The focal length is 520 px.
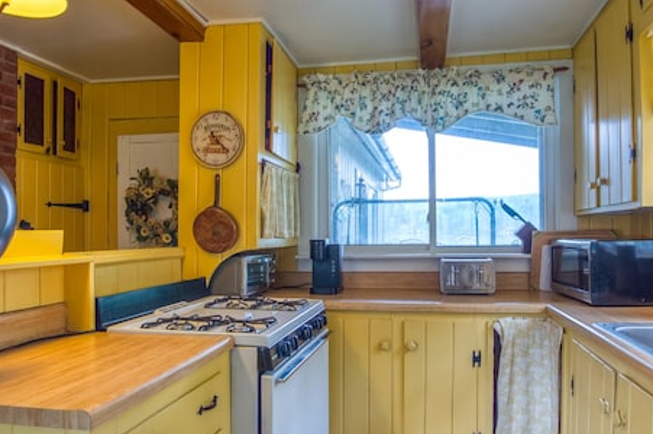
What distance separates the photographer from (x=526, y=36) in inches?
116

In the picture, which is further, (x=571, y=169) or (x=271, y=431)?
(x=571, y=169)

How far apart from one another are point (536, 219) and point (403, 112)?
1.02 m

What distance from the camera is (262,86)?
105 inches

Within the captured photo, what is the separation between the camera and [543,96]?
307 centimetres

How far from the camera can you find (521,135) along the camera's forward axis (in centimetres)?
323

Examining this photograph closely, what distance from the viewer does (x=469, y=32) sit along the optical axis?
2.85 meters

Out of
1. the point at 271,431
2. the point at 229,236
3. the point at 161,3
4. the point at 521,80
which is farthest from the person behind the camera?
the point at 521,80

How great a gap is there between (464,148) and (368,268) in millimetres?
957

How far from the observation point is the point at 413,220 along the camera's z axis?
3.31 metres

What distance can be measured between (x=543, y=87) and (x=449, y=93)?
0.53m

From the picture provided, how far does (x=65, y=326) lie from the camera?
1.82 meters

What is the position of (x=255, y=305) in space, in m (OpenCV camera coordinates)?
(-0.32, 0.40, 2.36)

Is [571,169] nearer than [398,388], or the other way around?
[398,388]

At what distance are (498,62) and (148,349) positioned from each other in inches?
104

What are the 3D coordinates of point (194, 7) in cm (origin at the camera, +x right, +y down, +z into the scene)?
(-65, -102, 246)

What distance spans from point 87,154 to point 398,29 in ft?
7.74

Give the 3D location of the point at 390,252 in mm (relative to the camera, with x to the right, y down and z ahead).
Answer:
(394, 218, 3299)

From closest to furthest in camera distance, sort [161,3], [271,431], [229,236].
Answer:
[271,431] → [161,3] → [229,236]

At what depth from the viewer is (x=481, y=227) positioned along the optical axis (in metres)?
3.25

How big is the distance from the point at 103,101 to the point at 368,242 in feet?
7.05

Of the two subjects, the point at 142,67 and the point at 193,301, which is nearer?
the point at 193,301

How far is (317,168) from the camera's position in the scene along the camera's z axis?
133 inches
